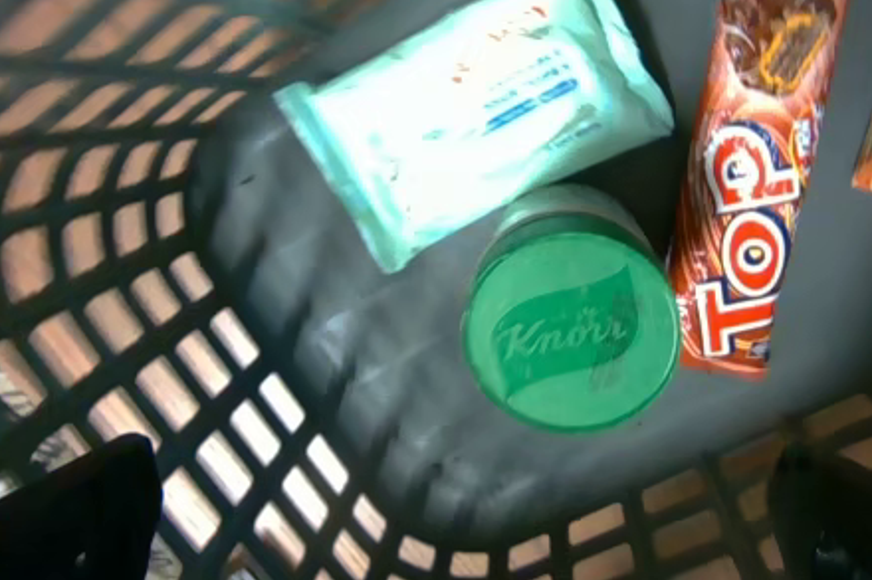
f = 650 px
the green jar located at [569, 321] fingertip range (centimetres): 10.0
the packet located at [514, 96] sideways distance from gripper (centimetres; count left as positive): -2.1
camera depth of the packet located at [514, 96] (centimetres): 23.7
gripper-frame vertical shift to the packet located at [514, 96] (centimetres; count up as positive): 1.7
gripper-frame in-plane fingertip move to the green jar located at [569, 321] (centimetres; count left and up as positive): -3.3, -3.1
